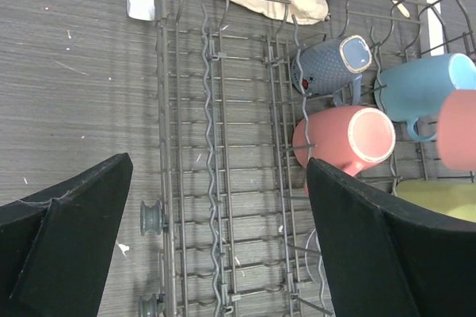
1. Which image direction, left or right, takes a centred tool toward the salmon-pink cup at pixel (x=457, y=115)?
Right
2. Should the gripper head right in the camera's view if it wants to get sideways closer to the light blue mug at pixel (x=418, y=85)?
Yes
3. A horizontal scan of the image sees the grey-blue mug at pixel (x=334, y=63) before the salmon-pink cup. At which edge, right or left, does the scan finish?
Right
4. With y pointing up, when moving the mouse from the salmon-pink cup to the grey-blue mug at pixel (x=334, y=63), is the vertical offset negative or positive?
Positive
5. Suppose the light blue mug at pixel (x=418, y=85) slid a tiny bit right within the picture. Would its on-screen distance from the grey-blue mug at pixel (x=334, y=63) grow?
Yes
